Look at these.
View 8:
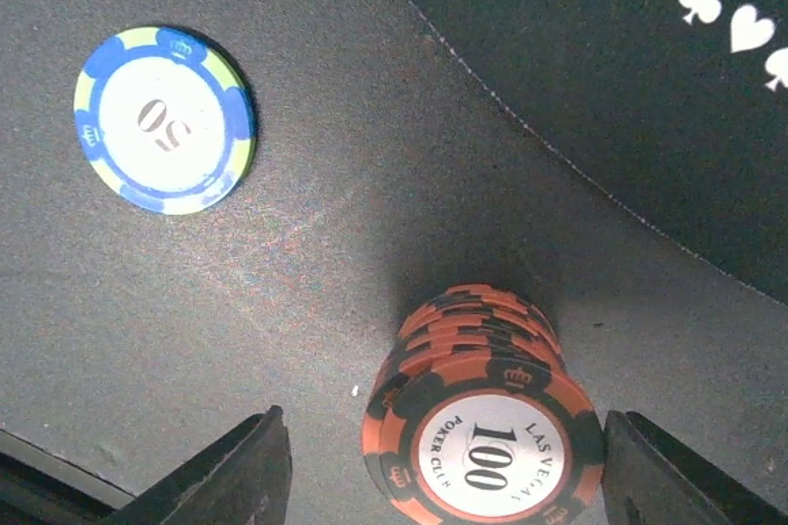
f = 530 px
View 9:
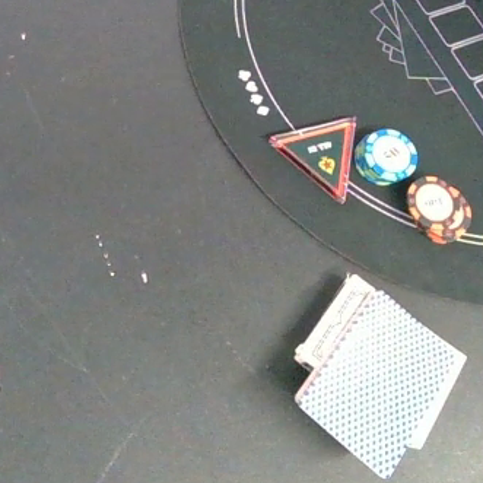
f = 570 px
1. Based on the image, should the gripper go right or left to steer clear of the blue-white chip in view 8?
right
